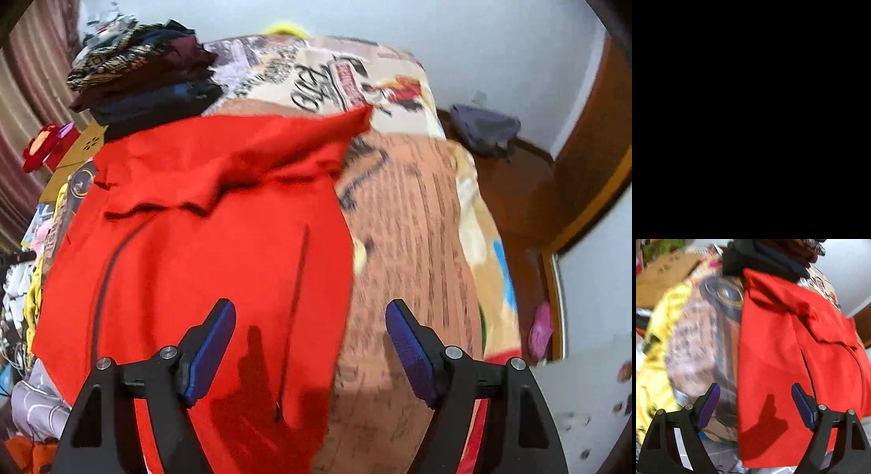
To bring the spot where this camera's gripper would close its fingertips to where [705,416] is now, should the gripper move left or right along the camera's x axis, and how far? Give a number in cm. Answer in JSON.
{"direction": "left", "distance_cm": 4.0}

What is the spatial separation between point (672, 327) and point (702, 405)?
6.52 inches

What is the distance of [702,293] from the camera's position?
0.173 meters

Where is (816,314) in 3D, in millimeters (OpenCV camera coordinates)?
(152, -101, 224)

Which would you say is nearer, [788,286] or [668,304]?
[668,304]

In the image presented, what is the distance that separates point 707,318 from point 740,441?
0.197 m

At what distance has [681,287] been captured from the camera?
16.7 cm

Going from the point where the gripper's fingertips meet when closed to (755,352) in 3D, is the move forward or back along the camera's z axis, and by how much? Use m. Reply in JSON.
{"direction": "forward", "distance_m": 0.053}

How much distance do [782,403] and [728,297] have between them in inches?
8.46

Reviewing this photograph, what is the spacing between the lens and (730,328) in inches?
7.29

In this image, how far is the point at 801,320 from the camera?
8.90 inches

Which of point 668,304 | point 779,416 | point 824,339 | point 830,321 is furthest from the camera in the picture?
point 830,321

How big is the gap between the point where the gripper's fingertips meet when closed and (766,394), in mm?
38

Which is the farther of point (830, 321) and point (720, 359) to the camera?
point (830, 321)

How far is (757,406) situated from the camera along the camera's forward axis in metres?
0.146

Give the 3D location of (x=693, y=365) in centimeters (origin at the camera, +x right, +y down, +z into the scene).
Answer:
(-9.4, 1.4, 15.3)

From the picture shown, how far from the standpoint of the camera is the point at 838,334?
23.3cm

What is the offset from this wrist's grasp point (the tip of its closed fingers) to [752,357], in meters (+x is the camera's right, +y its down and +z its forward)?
(-0.005, -0.032, 0.048)

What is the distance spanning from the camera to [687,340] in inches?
6.30

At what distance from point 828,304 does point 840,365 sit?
248 mm

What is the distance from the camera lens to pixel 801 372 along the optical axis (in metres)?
0.171

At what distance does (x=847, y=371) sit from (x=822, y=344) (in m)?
0.090

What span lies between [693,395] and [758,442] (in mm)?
116

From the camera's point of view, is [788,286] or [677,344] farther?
[788,286]

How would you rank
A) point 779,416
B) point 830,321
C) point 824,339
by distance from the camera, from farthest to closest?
point 830,321 → point 824,339 → point 779,416

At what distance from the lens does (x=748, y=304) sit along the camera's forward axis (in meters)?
0.212

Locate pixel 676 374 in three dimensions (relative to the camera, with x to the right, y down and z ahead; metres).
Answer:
(-0.121, 0.028, 0.144)
